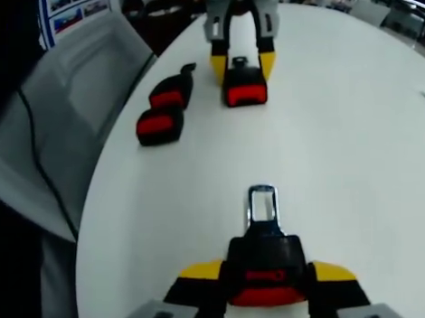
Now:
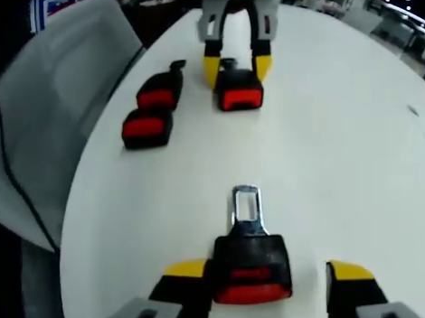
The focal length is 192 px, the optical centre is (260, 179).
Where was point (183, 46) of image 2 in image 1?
[194, 50]
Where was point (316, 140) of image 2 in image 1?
[325, 130]
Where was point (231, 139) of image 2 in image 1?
[241, 133]
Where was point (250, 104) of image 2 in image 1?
[255, 99]
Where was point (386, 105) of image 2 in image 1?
[398, 93]
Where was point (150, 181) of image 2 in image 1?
[163, 175]
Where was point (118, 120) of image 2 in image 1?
[133, 120]
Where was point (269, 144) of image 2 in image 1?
[278, 136]
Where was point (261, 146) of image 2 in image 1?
[270, 138]
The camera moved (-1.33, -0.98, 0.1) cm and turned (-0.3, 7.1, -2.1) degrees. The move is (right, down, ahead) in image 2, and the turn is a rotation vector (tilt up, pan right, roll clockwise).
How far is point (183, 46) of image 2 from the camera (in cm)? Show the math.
In image 1: (194, 50)
Lens distortion: too large to triangulate
Depth by eye: about 31.7 cm
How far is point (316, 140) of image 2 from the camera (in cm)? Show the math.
In image 1: (325, 130)
Lens distortion: too large to triangulate
Depth by eye: about 20.6 cm
